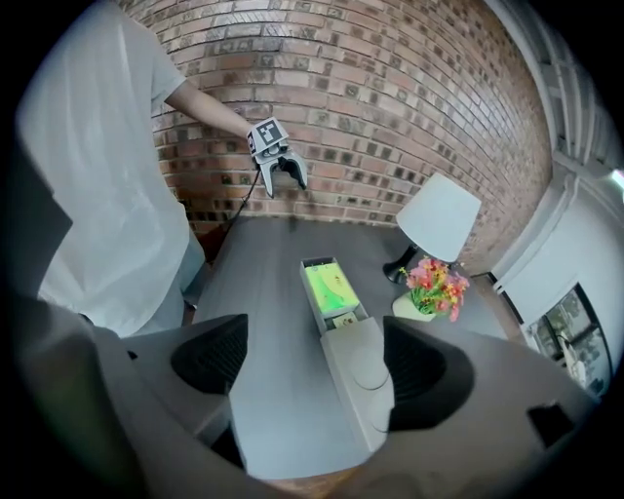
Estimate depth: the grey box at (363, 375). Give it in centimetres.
That's 21.4 cm.
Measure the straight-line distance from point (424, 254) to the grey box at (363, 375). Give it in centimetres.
Straight line: 67.7 cm.
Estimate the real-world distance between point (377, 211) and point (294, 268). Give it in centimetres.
The distance is about 52.5 cm.
